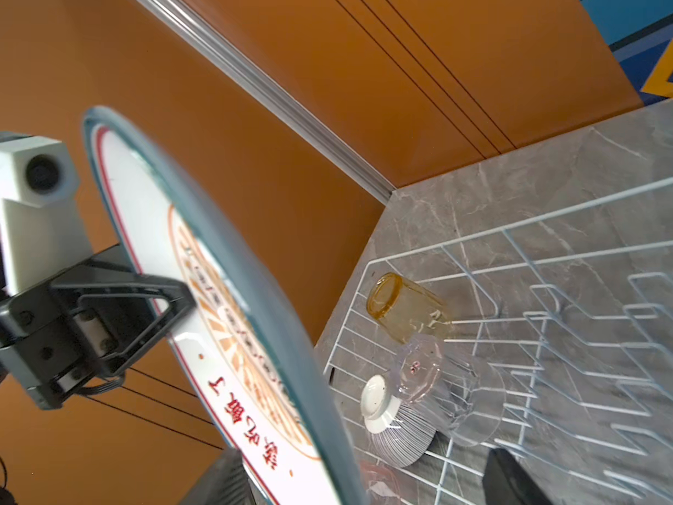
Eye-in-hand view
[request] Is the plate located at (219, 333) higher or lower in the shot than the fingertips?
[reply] The plate located at (219, 333) is higher in the shot.
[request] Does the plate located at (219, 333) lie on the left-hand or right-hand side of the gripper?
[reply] Left for the plate located at (219, 333).
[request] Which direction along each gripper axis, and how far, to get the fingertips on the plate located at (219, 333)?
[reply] The gripper should go 3.0 in left, 1.3 in down and 3.7 in forward.
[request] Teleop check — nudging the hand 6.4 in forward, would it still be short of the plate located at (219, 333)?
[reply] No.
